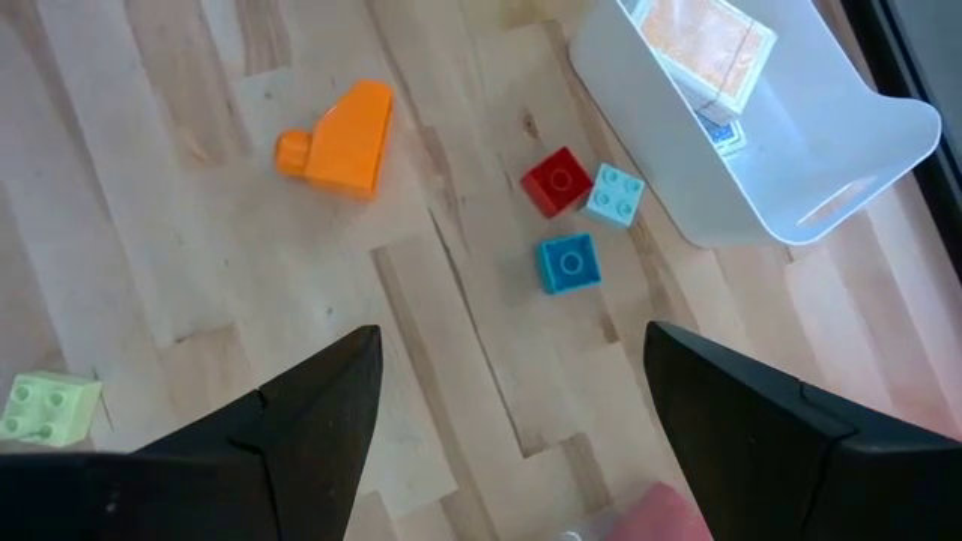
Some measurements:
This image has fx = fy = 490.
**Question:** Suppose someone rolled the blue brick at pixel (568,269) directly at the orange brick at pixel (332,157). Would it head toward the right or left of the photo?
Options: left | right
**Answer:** left

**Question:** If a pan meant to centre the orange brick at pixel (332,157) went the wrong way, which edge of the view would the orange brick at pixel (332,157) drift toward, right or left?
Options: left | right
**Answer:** left

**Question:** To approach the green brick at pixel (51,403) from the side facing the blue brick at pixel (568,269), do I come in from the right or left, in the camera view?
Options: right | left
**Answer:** right

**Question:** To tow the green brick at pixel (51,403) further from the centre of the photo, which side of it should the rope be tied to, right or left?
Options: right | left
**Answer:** left

